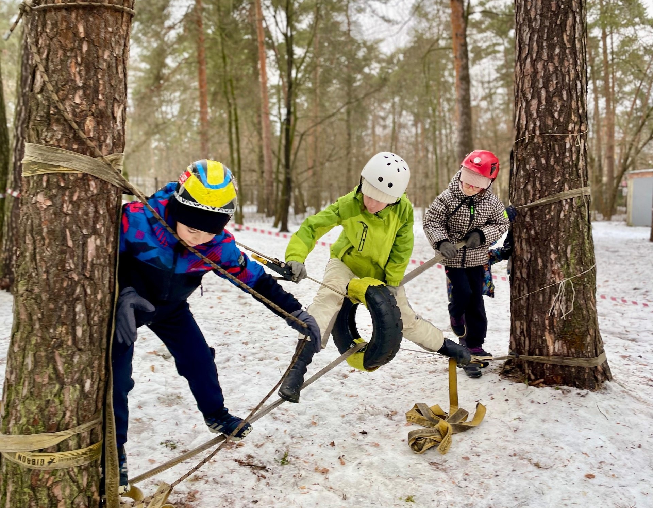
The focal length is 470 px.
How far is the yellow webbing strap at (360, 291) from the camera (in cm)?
283.8
